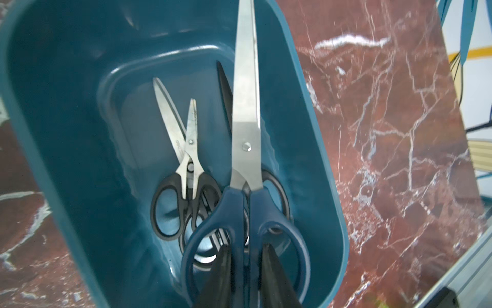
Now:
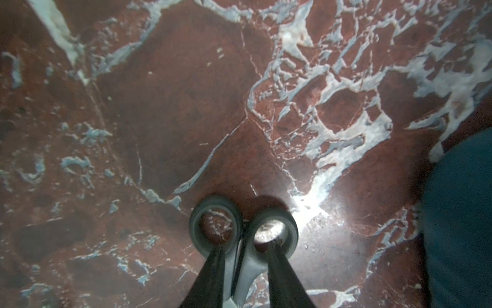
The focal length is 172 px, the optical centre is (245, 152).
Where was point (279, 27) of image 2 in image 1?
out of view
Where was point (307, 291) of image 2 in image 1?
[8, 195]
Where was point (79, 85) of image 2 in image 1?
out of view
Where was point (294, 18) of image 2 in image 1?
out of view
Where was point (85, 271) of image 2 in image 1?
out of view
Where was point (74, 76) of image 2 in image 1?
out of view
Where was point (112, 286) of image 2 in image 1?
out of view
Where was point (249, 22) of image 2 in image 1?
out of view
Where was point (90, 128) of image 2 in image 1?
out of view
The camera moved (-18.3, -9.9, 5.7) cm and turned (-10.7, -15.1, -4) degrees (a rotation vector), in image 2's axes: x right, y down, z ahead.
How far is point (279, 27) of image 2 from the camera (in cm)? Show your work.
In image 1: out of view, so can't triangulate
Estimated depth ≈ 8.8 cm
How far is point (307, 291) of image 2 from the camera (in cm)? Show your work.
In image 1: (8, 195)
Lens distortion: small, but non-square pixels can throw off triangulation
Estimated depth ≈ 11.8 cm
